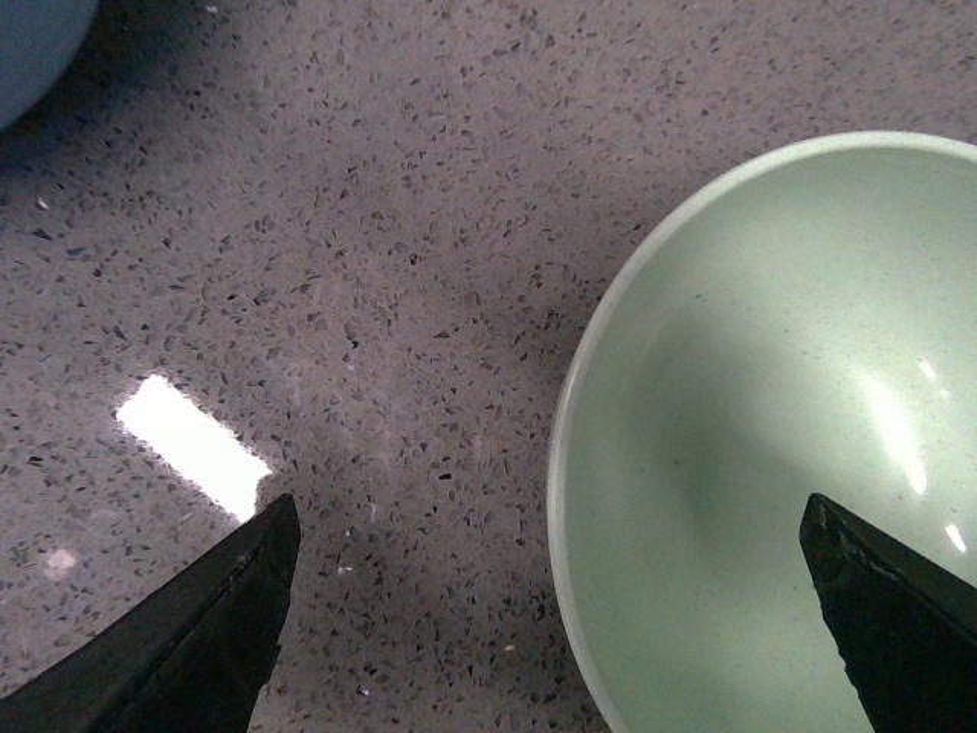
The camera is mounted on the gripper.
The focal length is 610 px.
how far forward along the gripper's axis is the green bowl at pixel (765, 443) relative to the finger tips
1.9 inches
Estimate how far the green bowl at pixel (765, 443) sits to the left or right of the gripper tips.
2.4 inches right
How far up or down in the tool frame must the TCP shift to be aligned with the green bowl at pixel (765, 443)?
0.9 inches down
